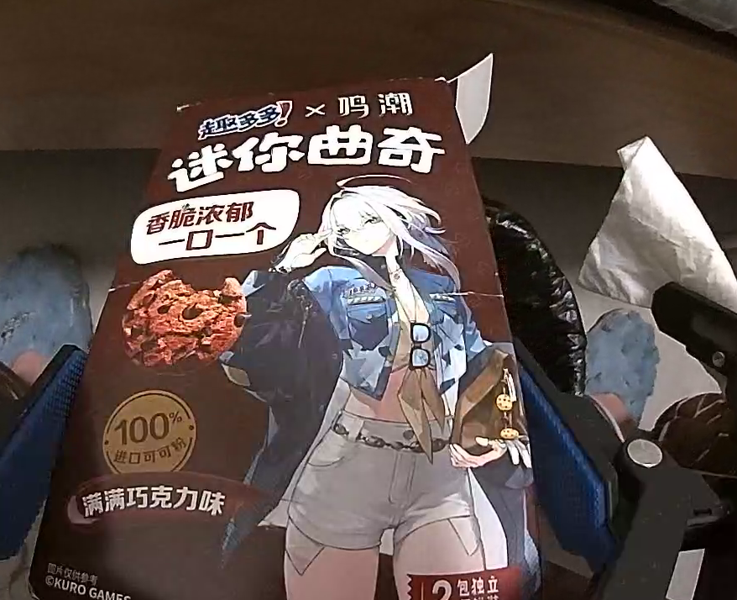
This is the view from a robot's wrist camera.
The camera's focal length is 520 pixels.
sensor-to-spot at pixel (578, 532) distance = 0.076 metres
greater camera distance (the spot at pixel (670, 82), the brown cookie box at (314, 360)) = the spot at pixel (670, 82)
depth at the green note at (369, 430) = not visible
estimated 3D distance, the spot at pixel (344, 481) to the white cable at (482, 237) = not in the image
